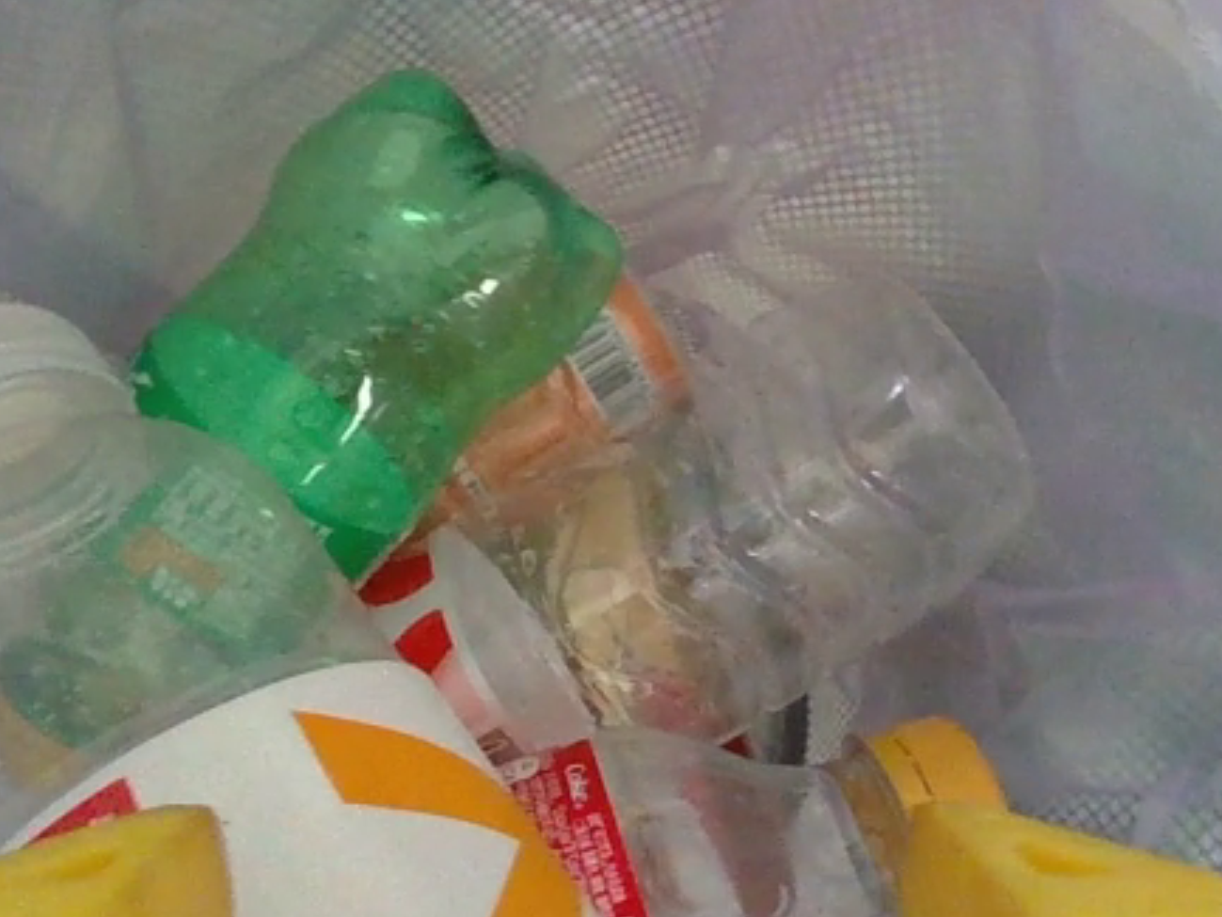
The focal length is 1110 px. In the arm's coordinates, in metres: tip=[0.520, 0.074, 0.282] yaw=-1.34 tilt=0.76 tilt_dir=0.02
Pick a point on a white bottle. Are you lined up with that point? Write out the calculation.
White bottle: pixel (371, 893)
Going straight down, the gripper lands at: (509, 844)
Offset right in the image ≈ -0.015 m
Offset up in the image ≈ -0.005 m
Image right, in the arm's axes = (cos(yaw), sin(yaw)) = (cos(-1.34), sin(-1.34)) = (0.229, -0.973)
Image up, in the arm's axes = (-sin(yaw), cos(yaw)) = (0.973, 0.229)
Move = offset right × image right + offset up × image up = -0.015 × (0.229, -0.973) + (-0.005) × (0.973, 0.229) = (-0.008, 0.013) m
Goal = tip + move = (0.520, 0.074) + (-0.008, 0.013) = (0.512, 0.087) m
Length of the move = √((-0.008)² + 0.013²) = 0.015 m
Lined up (within 0.02 m)? 0.015 < 0.02, so yes
